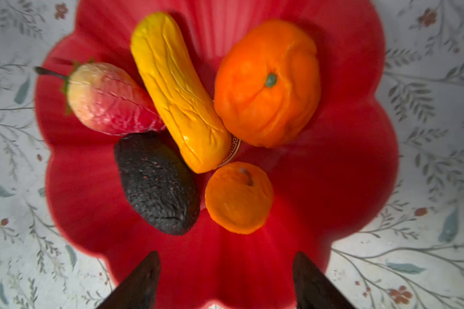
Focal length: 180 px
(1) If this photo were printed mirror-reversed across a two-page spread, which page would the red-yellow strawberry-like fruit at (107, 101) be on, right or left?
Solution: right
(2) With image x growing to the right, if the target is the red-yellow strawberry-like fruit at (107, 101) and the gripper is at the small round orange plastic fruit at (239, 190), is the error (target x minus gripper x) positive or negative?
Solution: negative
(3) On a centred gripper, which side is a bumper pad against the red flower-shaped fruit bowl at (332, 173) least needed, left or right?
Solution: left
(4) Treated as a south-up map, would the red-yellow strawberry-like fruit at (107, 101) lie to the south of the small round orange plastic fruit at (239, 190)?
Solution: yes
